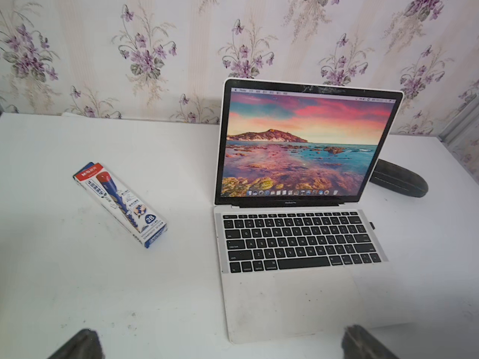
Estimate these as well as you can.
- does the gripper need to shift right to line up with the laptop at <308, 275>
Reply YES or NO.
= YES
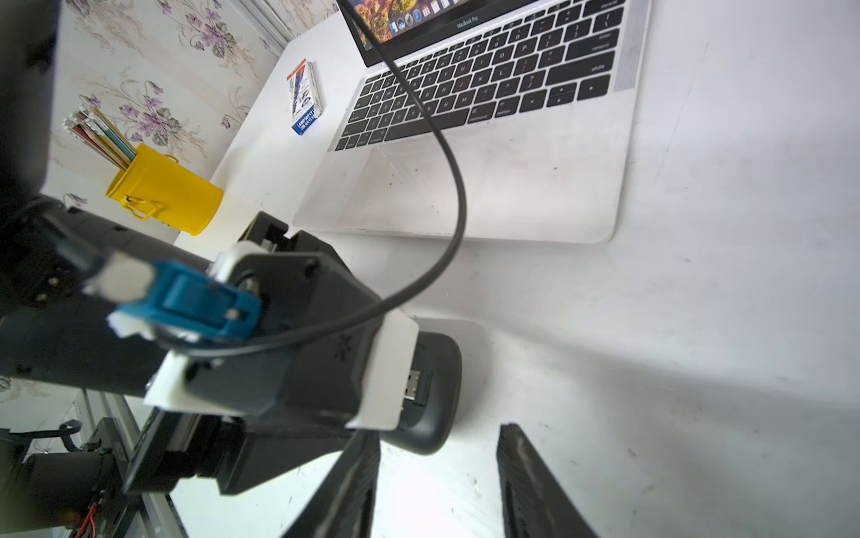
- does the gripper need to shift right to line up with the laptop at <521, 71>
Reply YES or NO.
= YES
